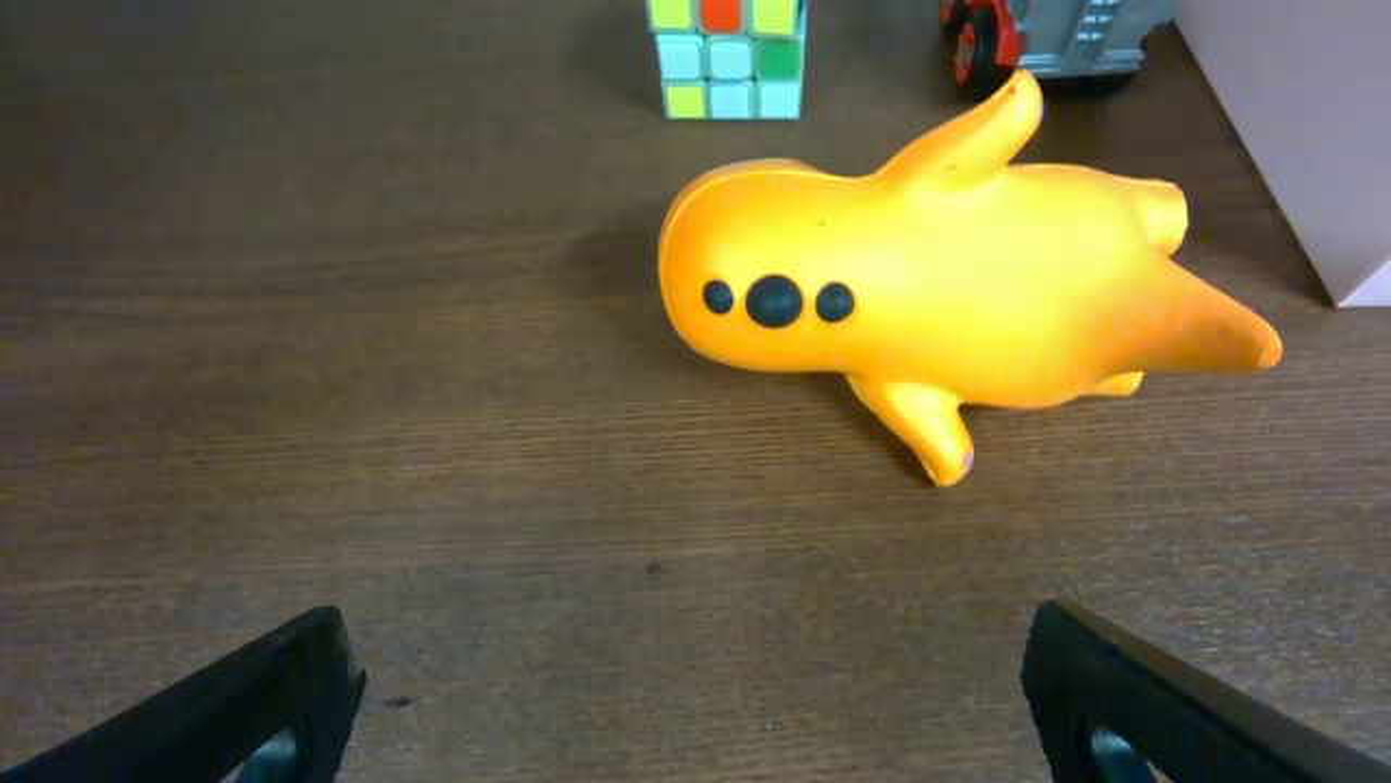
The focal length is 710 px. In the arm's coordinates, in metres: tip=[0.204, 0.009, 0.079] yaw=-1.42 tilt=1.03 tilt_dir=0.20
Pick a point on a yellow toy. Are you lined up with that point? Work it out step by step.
Yellow toy: at (963, 279)
Spot straight below the gripper: (722, 732)
Offset right in the picture ≈ 0.062 m
Offset up in the picture ≈ 0.095 m
Picture right, in the arm's axes = (cos(yaw), sin(yaw)) = (cos(-1.42), sin(-1.42)) = (0.150, -0.989)
Picture up, in the arm's axes = (-sin(yaw), cos(yaw)) = (0.989, 0.150)
Move = offset right × picture right + offset up × picture up = 0.062 × (0.150, -0.989) + 0.095 × (0.989, 0.150) = (0.103, -0.047) m
Target = tip + move = (0.204, 0.009) + (0.103, -0.047) = (0.307, -0.038) m
Length of the move = √(0.103² + (-0.047)²) = 0.113 m
Lined up (within 0.02 m)? 0.113 ≥ 0.02, so no
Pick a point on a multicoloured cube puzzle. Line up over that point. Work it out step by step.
Multicoloured cube puzzle: at (731, 42)
Spot straight below the gripper: (722, 732)
Offset right in the picture ≈ 0.006 m
Offset up in the picture ≈ 0.236 m
Picture right, in the arm's axes = (cos(yaw), sin(yaw)) = (cos(-1.42), sin(-1.42)) = (0.150, -0.989)
Picture up, in the arm's axes = (-sin(yaw), cos(yaw)) = (0.989, 0.150)
Move = offset right × picture right + offset up × picture up = 0.006 × (0.150, -0.989) + 0.236 × (0.989, 0.150) = (0.234, 0.029) m
Target = tip + move = (0.204, 0.009) + (0.234, 0.029) = (0.438, 0.038) m
Length of the move = √(0.234² + 0.029²) = 0.236 m
Lined up to begin with (within 0.02 m)? 0.236 ≥ 0.02, so no
